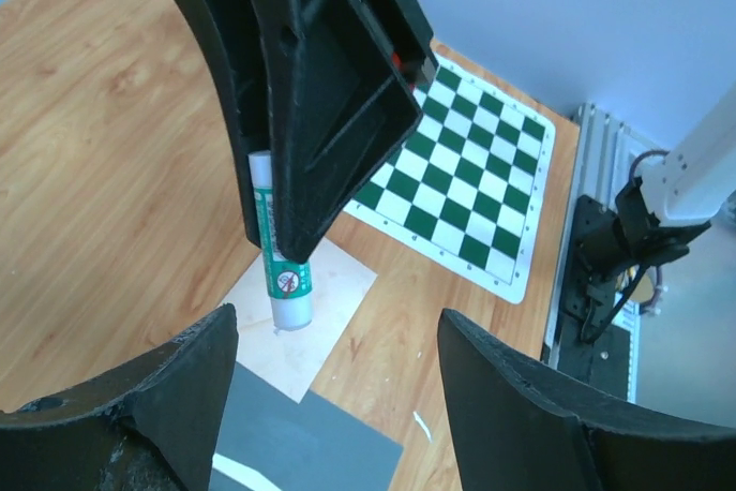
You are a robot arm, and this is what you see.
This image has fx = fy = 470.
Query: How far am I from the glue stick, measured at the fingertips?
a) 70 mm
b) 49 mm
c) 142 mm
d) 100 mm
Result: b
